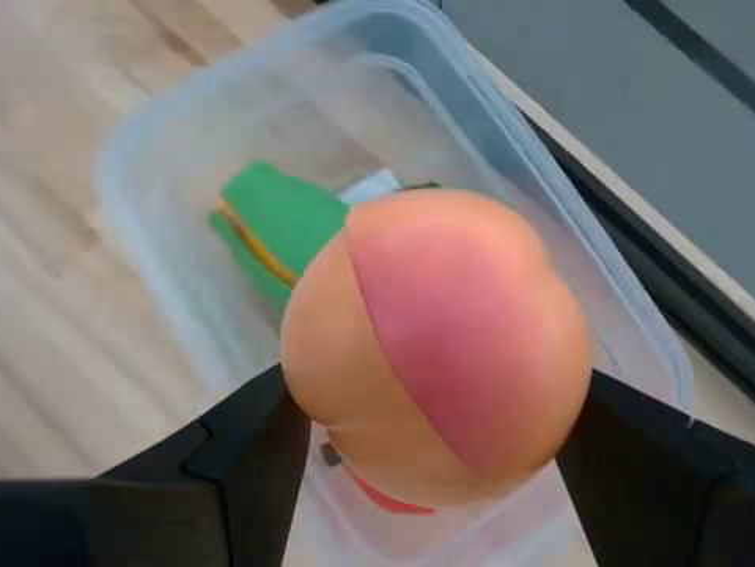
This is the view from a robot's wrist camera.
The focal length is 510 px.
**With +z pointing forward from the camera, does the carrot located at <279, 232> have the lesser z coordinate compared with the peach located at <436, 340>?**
no

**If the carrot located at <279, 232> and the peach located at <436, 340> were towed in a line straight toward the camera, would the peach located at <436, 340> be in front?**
yes

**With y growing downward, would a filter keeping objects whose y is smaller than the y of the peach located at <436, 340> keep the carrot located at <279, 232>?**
yes

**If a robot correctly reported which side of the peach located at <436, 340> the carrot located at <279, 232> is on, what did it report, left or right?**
left

